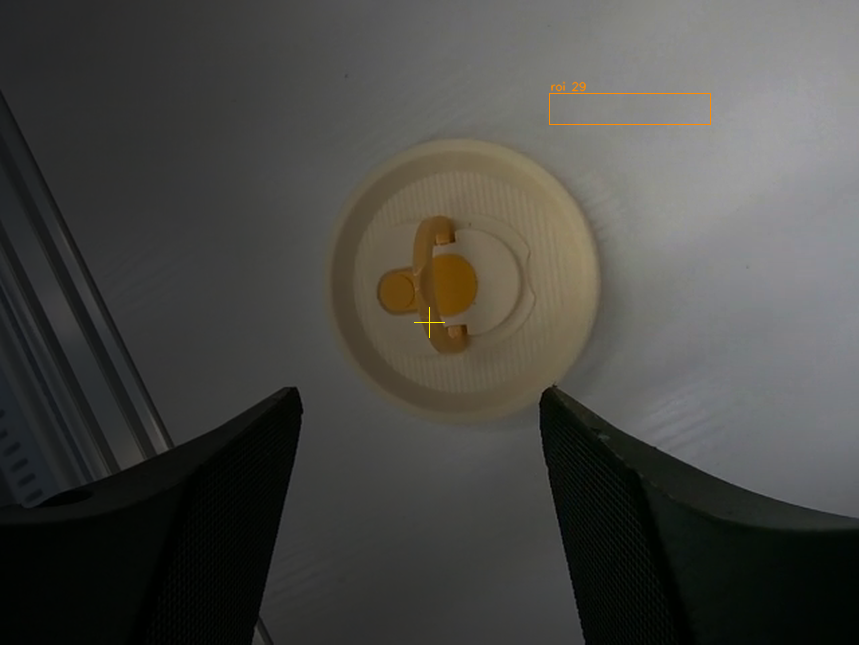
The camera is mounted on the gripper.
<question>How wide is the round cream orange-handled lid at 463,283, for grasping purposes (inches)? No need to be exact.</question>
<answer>4</answer>
